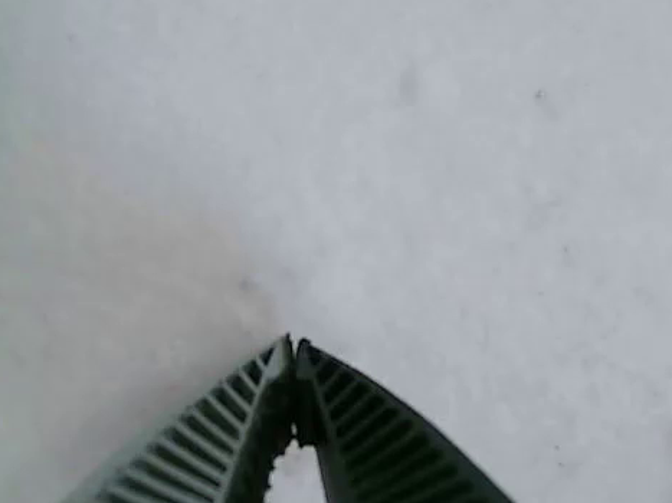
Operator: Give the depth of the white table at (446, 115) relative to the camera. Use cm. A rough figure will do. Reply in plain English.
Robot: That's 13cm.
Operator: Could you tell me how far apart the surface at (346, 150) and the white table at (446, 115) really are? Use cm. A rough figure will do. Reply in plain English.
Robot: That's roughly 2cm.
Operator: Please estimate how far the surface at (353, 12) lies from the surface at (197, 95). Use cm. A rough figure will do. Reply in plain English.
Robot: It's about 3cm.
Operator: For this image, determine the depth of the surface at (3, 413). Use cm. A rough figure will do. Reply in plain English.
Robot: Estimated at 13cm.
